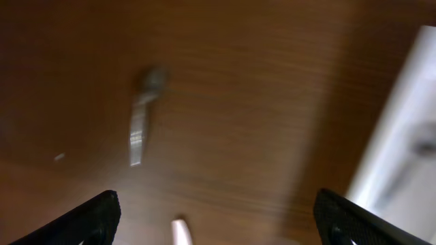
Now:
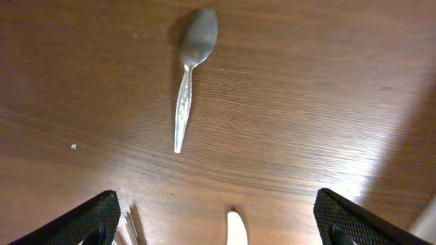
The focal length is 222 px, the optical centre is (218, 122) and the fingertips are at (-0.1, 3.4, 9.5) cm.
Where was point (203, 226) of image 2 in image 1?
[155, 232]
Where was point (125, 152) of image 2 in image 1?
[96, 164]
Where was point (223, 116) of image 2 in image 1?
[171, 138]
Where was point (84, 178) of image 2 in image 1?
[65, 185]
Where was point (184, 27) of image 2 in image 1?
[144, 77]
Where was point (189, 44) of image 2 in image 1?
[145, 88]
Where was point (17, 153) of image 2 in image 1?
[15, 162]
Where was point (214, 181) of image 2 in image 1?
[165, 192]
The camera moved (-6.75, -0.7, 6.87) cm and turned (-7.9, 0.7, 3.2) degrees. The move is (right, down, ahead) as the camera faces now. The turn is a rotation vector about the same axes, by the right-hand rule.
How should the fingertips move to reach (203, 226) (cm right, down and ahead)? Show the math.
In image 1: (155, 232)
Lens distortion: small
Corrected for the turn = (155, 232) rotated by (7.9, -0.7, -3.2) degrees = (161, 200)
Parallax in x = 161 - 203 = -42 px
Pixels from centre = 161 - 218 = -57 px
Depth = (focal length · move right - pixels from centre · move ahead) / parallax = (222 · (-6.75) - (-57) · 6.87) / (-42) = (-1498.5 - (-391.59)) / (-42) = -1106.91 / (-42) = 26.4 cm
Right of the camera ≈ -1.9 cm
Down from the camera ≈ 12.5 cm
Offset = (right, down, depth) - fingertips = (-1.9, 12.5, 26.4) - (-0.1, 3.4, 9.5) = (-1.8, 9.1, 16.9) cm
If I closed now, would that point be between the fingertips? no
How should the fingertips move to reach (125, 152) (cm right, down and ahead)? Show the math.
In image 1: (96, 164)
Lens distortion: small
Corrected for the turn = (96, 164) rotated by (7.9, -0.7, -3.2) degrees = (96, 140)
Parallax in x = 96 - 125 = -29 px
Pixels from centre = 96 - 218 = -122 px
Depth = (focal length · move right - pixels from centre · move ahead) / parallax = (222 · (-6.75) - (-122) · 6.87) / (-29) = (-1498.5 - (-838.14)) / (-29) = -660.36 / (-29) = 22.8 cm
Right of the camera = (x - centre x) · depth / focal length = (125 - 218) · 22.8 / 222 = -9.6 cm
Down from the camera = (y - centre y) · depth / focal length = (152 - 122) · 22.8 / 222 = 3.1 cm
Offset = (right, down, depth) - fingertips = (-9.6, 3.1, 22.8) - (-0.1, 3.4, 9.5) = (-9.5, -0.3, 13.3) cm
If I closed now, would that point be between the fingertips? no
